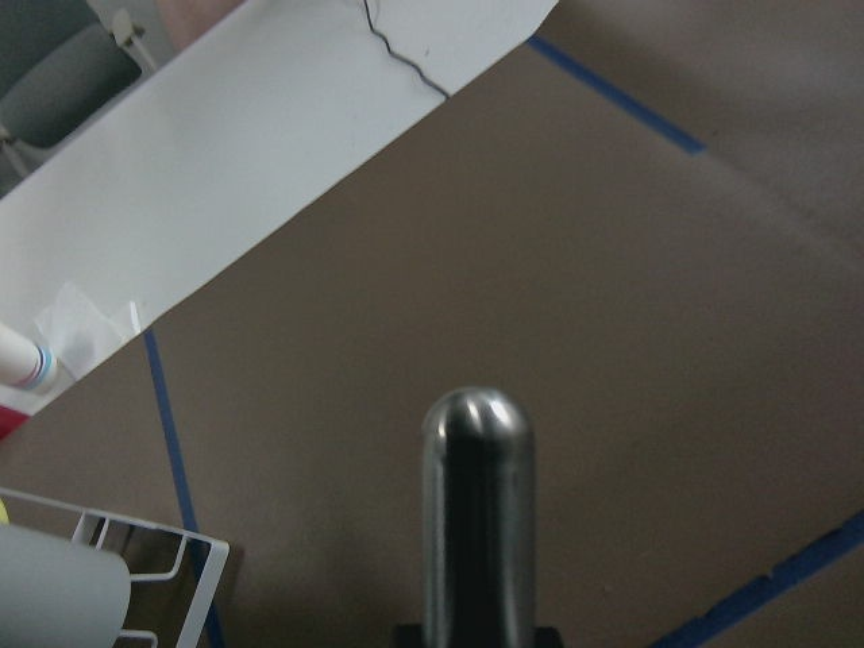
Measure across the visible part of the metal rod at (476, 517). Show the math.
Real size: about 1.8 cm
Edge pixels: (424, 517), (532, 517)
Size in pixels = 532 - 424 = 108 px
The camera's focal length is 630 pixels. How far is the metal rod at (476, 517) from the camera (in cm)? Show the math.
Depth = focal length * real size / size in pixels = 630 * 1.8 / 108 = 10.5 cm
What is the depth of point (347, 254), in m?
0.477
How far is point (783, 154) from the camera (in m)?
0.355
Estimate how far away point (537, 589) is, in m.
0.301
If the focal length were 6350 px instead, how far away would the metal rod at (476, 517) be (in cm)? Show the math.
Depth = focal length * real size / size in pixels = 6350 * 1.8 / 108 = 105.8 cm
